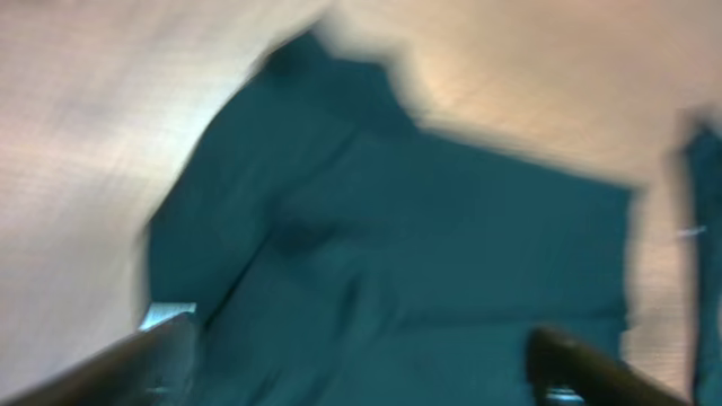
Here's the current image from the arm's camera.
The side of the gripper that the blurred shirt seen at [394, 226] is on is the right.
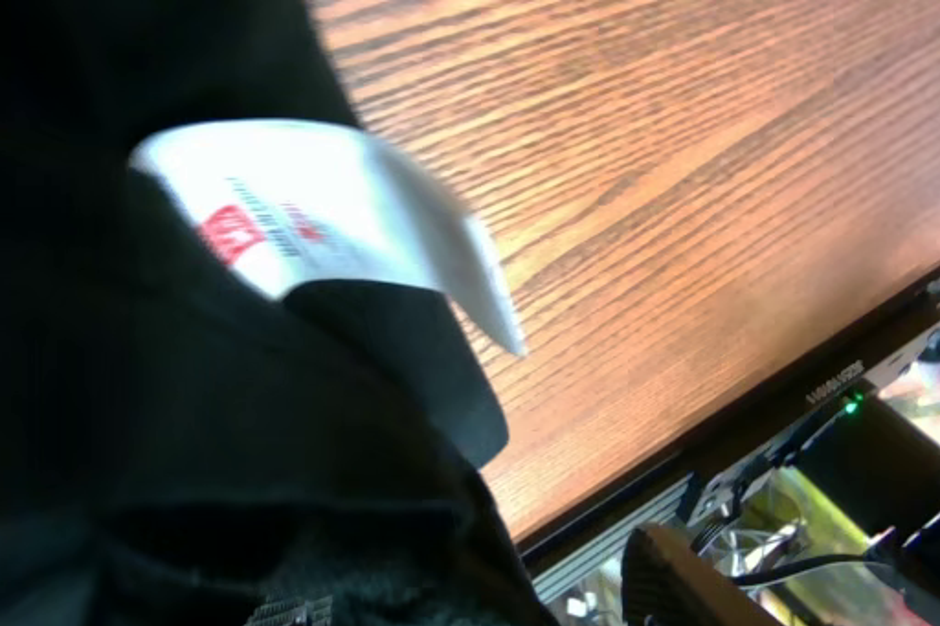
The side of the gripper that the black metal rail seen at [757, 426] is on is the right.
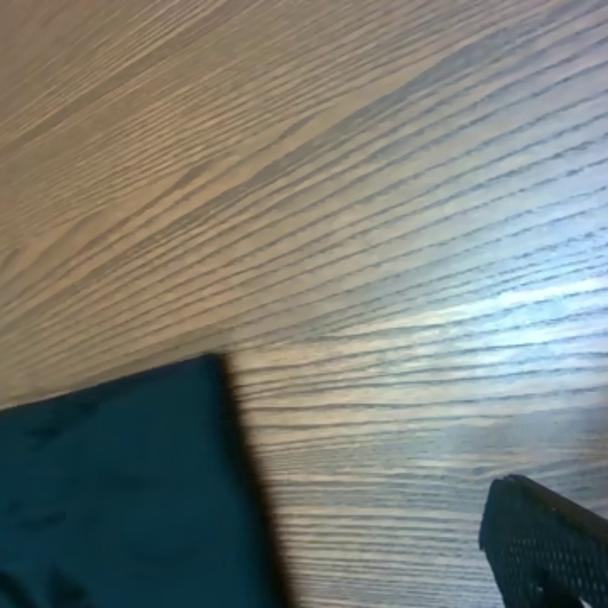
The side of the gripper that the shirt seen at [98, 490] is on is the left.
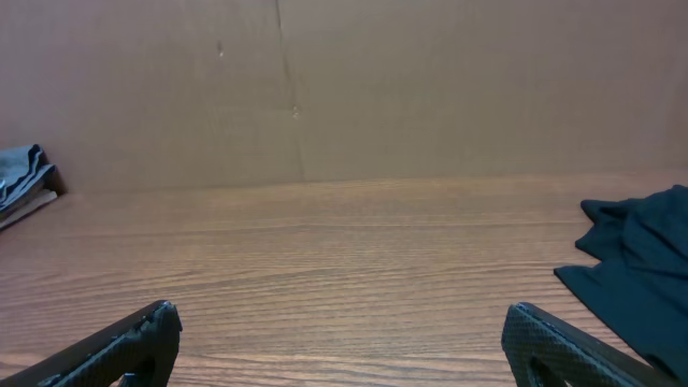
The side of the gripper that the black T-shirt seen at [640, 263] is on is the right.
